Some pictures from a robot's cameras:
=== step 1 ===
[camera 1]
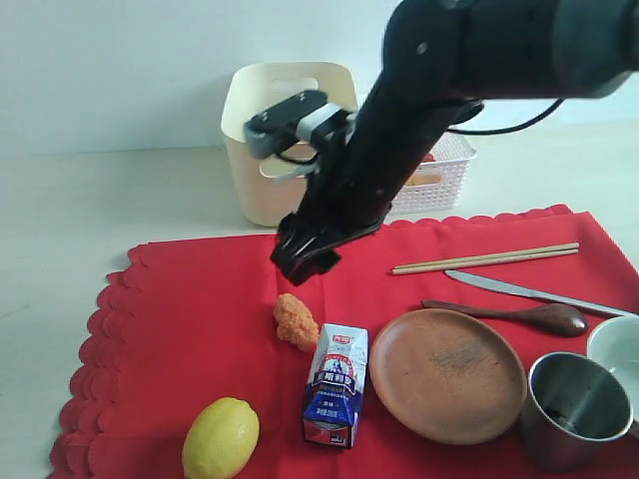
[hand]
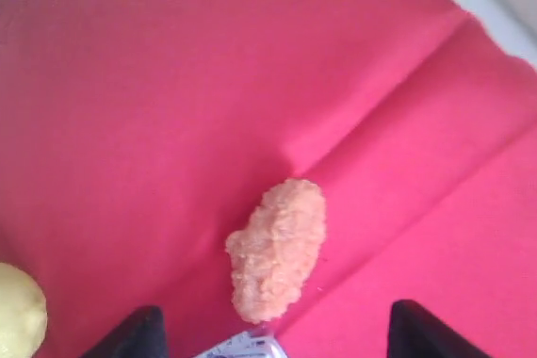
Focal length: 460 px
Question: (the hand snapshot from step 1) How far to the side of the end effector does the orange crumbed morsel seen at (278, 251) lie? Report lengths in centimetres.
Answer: That's 0.3 cm right.

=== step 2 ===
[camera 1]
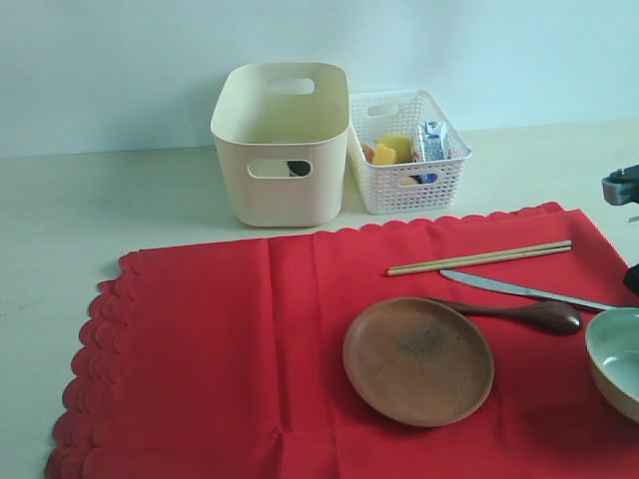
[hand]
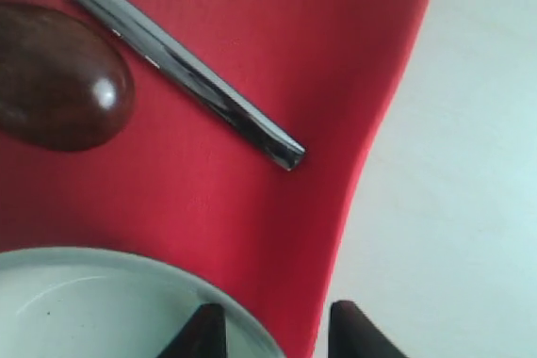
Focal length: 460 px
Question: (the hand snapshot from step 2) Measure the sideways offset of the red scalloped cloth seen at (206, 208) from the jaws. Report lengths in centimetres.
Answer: 2.4 cm left, roughly.

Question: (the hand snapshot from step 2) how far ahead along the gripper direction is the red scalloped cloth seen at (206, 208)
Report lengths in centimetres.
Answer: Approximately 5.3 cm.

